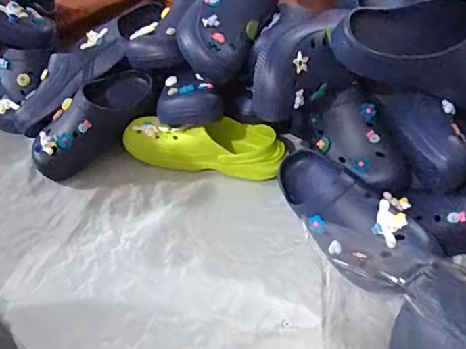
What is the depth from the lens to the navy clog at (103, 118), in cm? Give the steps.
Edges: (37, 169), (147, 73)
Real size across the line of sight: about 26.0 cm
Size in the image = sqrt((147 - 37)^2 + (169 - 73)^2) = 146 px
Focal length: about 460 px
Depth = focal length * real size / size in the image = 460 * 26.0 / 146 = 81.9 cm
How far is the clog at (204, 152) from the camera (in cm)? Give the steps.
Edges: (124, 132), (286, 155)
Real size across the line of sight: about 29.1 cm
Size in the image = sqrt((286 - 124)^2 + (155 - 132)^2) = 164 px
Depth = focal length * real size / size in the image = 460 * 29.1 / 164 = 81.6 cm
